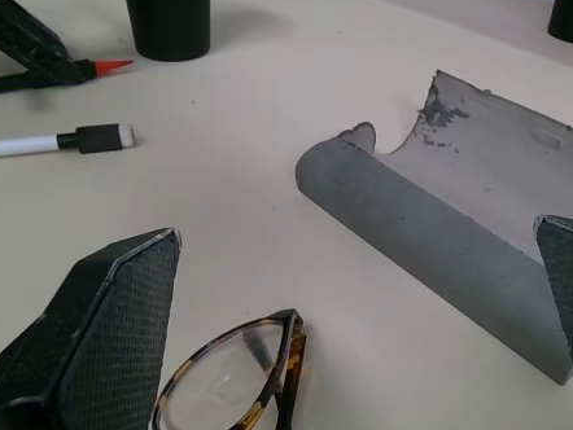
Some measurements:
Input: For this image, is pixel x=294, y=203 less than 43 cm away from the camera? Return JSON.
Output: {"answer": true}
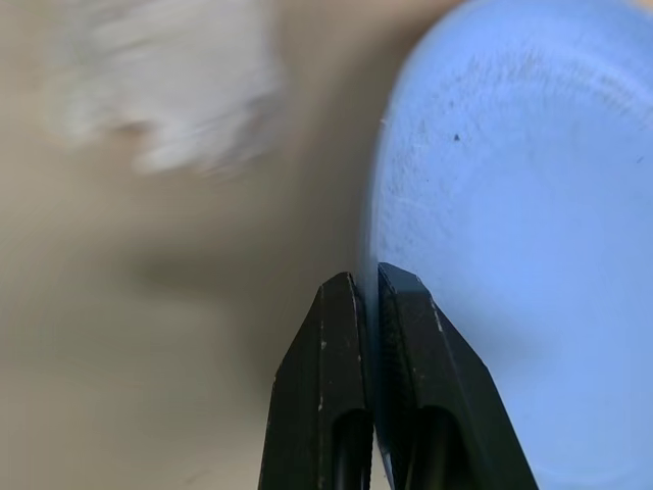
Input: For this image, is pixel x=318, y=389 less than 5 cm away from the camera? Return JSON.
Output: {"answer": false}
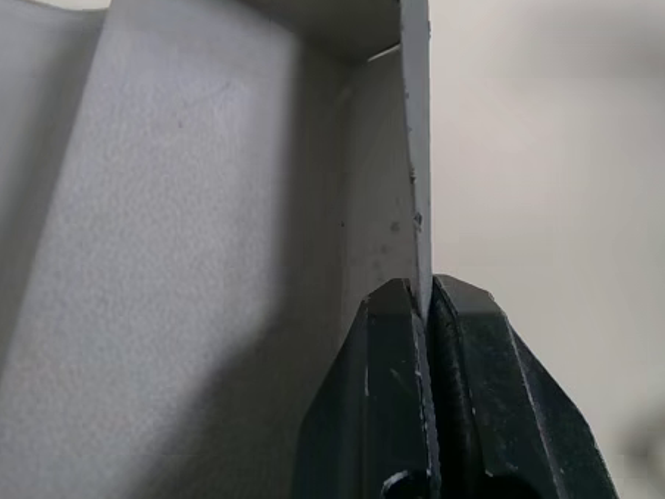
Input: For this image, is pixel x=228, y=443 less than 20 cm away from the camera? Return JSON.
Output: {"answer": true}
